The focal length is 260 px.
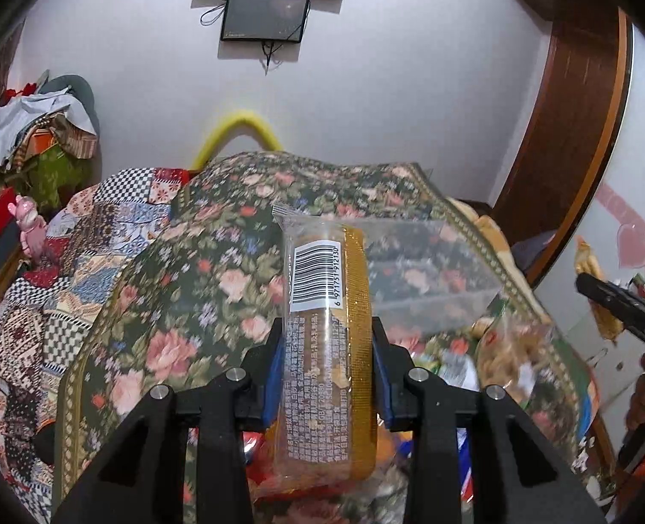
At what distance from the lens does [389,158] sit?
157.8 cm

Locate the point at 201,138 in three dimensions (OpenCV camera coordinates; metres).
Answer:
(-0.658, -0.665, 1.199)

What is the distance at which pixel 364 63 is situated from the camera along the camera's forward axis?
3.652 ft

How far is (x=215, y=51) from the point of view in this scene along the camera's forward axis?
0.898 m

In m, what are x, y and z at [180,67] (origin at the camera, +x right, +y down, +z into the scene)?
(-0.723, -0.968, 0.897)

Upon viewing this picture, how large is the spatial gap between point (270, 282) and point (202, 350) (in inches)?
5.17

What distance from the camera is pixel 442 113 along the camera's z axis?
1.397 metres

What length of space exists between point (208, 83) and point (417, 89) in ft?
3.919

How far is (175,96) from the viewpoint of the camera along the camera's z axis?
0.995m

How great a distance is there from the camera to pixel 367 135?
1434 mm

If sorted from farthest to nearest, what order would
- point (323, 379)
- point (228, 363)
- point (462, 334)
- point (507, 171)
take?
point (507, 171), point (462, 334), point (228, 363), point (323, 379)

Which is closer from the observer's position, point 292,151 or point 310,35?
point 310,35

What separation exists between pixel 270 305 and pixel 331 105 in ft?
4.327

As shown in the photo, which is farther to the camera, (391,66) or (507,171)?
(507,171)

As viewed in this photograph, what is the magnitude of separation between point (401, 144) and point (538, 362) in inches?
63.26

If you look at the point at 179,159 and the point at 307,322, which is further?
the point at 179,159

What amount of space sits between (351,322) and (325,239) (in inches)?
1.46

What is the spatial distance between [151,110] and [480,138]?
2195 millimetres

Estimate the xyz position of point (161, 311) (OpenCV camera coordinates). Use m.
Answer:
(-0.191, 0.059, 0.265)

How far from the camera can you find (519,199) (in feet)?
5.499

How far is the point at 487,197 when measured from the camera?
6.657ft

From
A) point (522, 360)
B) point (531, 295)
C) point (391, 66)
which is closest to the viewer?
point (522, 360)

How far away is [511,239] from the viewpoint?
5.911 ft
